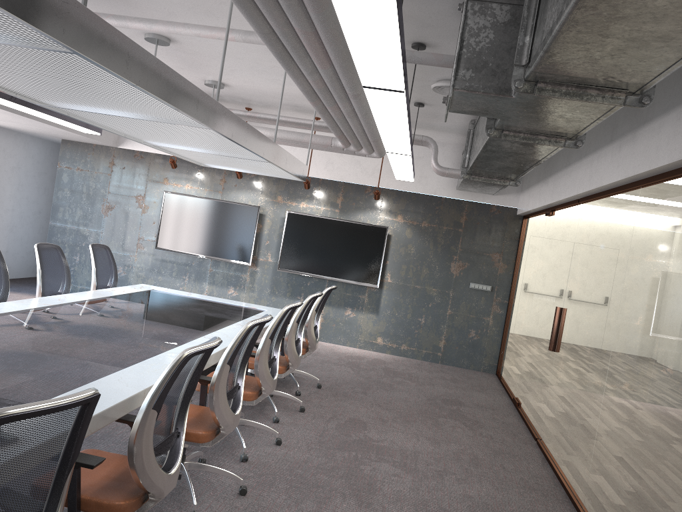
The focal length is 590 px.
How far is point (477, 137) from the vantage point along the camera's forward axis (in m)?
6.24

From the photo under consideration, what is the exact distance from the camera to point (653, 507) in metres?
3.20

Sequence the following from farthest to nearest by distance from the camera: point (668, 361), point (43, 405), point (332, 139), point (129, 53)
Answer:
point (332, 139), point (668, 361), point (129, 53), point (43, 405)

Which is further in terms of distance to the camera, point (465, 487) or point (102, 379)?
point (465, 487)

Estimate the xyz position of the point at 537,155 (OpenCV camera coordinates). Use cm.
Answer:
(171, -88, 513)

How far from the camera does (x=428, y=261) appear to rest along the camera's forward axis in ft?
29.8

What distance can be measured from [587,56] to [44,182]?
10.6m

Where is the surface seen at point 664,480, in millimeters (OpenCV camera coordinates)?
(1711, 1186, 3126)

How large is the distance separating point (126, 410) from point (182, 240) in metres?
6.78

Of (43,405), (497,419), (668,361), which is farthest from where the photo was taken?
(497,419)

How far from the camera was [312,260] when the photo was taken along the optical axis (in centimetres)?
920

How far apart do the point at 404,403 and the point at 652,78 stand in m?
4.55

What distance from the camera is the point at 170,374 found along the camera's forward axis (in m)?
2.44

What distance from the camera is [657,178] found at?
12.6 feet

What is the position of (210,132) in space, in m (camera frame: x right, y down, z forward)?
(-0.97, -0.92, 4.39)

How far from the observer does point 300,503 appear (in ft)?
12.3

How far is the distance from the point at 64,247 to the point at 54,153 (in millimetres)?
2280

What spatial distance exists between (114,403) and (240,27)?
139 inches

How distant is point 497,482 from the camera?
465 cm

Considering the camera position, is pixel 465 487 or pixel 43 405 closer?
pixel 43 405

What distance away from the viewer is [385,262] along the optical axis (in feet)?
30.1

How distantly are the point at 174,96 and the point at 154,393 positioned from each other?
70.0 inches

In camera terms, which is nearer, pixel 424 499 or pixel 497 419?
pixel 424 499
